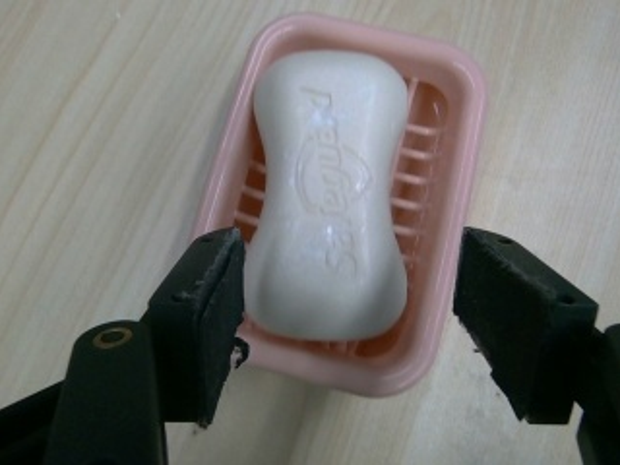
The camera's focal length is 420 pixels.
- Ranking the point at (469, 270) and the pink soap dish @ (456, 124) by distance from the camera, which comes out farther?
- The pink soap dish @ (456, 124)
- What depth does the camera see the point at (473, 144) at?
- 0.141 m
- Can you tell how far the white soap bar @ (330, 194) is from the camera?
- 0.121 m
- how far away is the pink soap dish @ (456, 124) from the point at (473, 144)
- 0.010 m
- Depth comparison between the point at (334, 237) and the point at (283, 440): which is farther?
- The point at (283, 440)
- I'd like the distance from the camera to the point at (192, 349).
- 0.071 m
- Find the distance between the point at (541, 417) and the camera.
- 0.074 m
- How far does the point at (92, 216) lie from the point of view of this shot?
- 0.171 m
